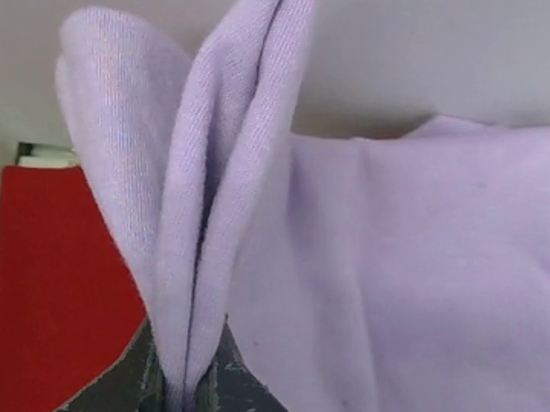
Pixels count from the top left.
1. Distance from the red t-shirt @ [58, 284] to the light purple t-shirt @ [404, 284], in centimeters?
approx. 15.5 centimeters
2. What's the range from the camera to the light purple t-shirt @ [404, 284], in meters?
approx. 0.243 meters
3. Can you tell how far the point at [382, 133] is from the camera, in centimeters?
approx. 26.6 centimeters
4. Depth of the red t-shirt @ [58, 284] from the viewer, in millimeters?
approx. 270 millimeters
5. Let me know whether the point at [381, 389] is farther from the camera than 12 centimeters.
yes
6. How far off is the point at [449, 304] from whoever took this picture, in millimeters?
approx. 242 millimeters
